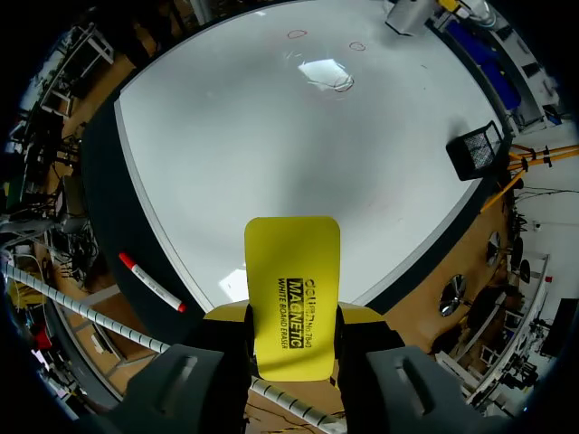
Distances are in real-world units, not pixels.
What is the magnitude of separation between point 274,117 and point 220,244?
0.579 feet

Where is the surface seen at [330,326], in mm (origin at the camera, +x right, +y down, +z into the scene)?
(19, 54, 86)

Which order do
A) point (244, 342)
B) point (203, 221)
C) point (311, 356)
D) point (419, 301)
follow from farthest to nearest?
point (419, 301) > point (203, 221) > point (311, 356) > point (244, 342)

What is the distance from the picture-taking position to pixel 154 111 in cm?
21.1

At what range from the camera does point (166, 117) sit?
213mm

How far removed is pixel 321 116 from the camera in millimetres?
226

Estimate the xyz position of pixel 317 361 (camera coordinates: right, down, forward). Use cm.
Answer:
(1.3, 7.8, 8.5)

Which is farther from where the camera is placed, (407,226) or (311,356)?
(407,226)

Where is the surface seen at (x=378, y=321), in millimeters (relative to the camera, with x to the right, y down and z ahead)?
(40, 47, 74)

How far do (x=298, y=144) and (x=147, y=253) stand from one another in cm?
26.5

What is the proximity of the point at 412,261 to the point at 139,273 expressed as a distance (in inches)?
16.09

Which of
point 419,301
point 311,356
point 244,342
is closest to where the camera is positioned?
point 244,342

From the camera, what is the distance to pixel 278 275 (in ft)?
0.28

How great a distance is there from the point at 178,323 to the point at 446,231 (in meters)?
0.46

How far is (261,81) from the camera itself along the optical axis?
220 millimetres

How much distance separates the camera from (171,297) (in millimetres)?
216

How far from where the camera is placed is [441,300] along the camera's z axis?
26.0 centimetres

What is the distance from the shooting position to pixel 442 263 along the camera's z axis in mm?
252

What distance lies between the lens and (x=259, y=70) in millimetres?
219

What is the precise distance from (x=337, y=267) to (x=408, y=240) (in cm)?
20.6

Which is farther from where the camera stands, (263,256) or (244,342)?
(263,256)

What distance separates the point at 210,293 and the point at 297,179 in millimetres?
185

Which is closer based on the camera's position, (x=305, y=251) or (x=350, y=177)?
(x=305, y=251)
